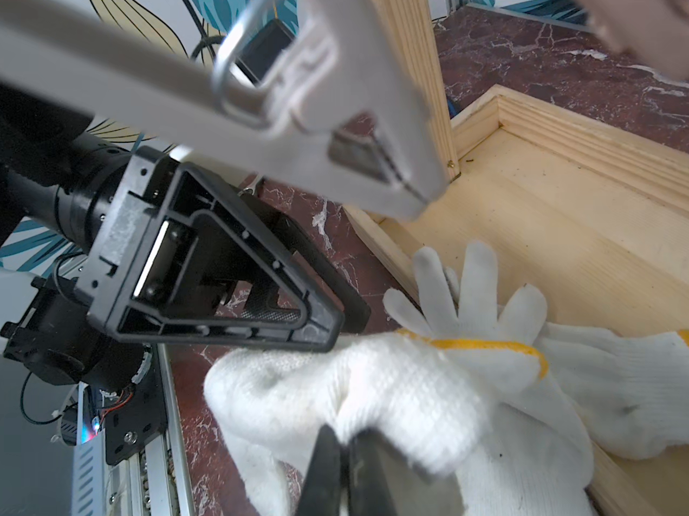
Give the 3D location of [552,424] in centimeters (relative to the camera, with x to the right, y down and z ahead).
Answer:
(12.5, 9.3, 22.6)

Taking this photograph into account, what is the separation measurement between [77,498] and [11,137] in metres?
0.405

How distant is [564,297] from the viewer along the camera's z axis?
0.325 meters

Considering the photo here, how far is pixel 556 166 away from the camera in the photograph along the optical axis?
40.1cm

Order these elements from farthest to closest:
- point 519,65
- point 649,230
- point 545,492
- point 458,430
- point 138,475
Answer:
1. point 519,65
2. point 138,475
3. point 649,230
4. point 545,492
5. point 458,430

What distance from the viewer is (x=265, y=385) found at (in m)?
0.117

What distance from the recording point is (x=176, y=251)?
140 millimetres

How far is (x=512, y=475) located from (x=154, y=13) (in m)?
0.667

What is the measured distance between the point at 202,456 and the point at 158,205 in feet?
1.050

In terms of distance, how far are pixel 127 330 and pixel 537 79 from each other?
1.839ft

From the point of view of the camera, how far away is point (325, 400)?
0.095 m

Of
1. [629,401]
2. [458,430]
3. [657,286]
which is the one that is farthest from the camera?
[657,286]

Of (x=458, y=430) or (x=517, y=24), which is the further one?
(x=517, y=24)

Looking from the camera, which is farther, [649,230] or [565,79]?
[565,79]

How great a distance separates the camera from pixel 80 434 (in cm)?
44.7

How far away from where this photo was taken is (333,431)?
92 millimetres

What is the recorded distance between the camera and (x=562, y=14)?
562 mm

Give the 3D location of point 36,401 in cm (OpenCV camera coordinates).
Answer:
(-41.7, 17.9, 50.1)

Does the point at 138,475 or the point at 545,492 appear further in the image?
the point at 138,475

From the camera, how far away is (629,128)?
399 mm

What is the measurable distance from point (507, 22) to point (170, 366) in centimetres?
70.5

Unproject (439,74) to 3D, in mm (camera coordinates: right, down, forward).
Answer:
(92, -168, 349)

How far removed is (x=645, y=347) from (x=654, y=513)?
0.113 meters
